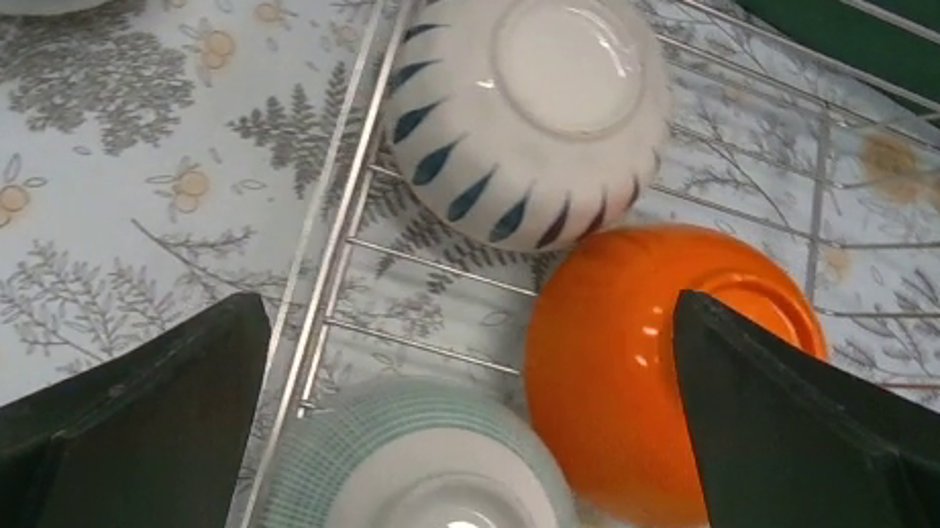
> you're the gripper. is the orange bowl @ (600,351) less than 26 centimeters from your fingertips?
Yes.
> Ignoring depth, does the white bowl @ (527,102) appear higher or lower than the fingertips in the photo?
Higher.
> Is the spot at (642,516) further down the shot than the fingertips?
Yes.
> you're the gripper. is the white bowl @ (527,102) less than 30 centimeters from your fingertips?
Yes.
